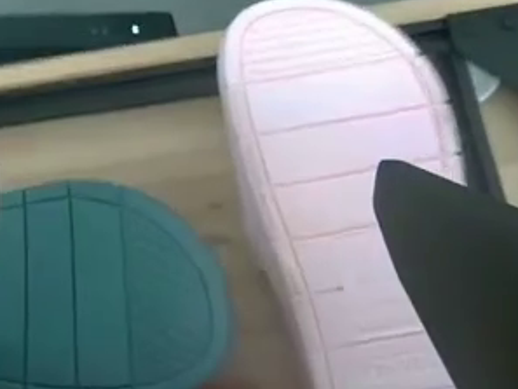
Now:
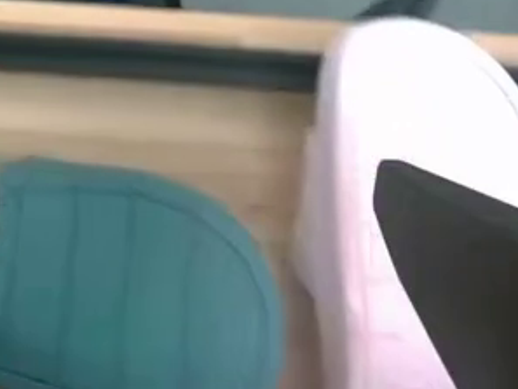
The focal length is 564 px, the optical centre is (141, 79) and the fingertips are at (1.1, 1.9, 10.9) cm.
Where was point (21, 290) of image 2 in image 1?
out of view
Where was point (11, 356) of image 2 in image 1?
out of view
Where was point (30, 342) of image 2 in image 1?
[0, 345]
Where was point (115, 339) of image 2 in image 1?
[71, 331]
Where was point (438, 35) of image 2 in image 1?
[316, 4]
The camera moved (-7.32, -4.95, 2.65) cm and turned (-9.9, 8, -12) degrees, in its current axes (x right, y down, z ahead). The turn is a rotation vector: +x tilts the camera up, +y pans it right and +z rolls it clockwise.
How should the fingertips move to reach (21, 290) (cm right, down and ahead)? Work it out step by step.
In image 1: out of view, so can't triangulate
Depth ≈ 23.4 cm
Right of the camera = (x - centre x) * depth / focal length = (21 - 141) * 23.4 / 564 = -5.0 cm
Down from the camera = (y - centre y) * depth / focal length = (290 - 79) * 23.4 / 564 = 8.8 cm
From the fingertips = (right, down, depth) - fingertips = (-5.0, 8.8, 23.4) - (1.1, 1.9, 10.9) = (-6.1, 6.9, 12.5) cm
If I closed now, would that point be between the fingertips? no
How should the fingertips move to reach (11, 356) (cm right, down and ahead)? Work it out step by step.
In image 1: out of view, so can't triangulate
Depth ≈ 23.0 cm
Right of the camera = (x - centre x) * depth / focal length = (11 - 141) * 23.0 / 564 = -5.3 cm
Down from the camera = (y - centre y) * depth / focal length = (356 - 79) * 23.0 / 564 = 11.3 cm
From the fingertips = (right, down, depth) - fingertips = (-5.3, 11.3, 23.0) - (1.1, 1.9, 10.9) = (-6.4, 9.4, 12.1) cm
If I closed now, would that point be between the fingertips? no
